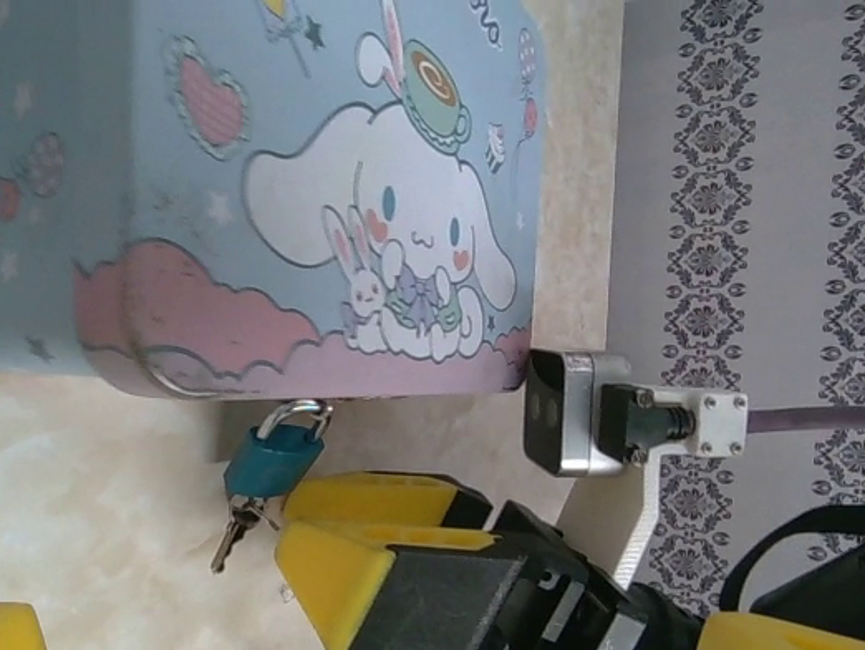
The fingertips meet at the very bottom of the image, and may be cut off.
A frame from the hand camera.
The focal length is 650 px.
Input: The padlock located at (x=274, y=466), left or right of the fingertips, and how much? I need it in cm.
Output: left 3.0
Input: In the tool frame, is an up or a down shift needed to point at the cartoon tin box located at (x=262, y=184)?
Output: up
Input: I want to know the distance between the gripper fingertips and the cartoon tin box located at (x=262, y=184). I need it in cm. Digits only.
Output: 8.4
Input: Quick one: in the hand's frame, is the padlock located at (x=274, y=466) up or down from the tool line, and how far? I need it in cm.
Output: down 3.5
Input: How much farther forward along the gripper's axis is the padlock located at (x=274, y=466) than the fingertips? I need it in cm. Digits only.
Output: 10.4
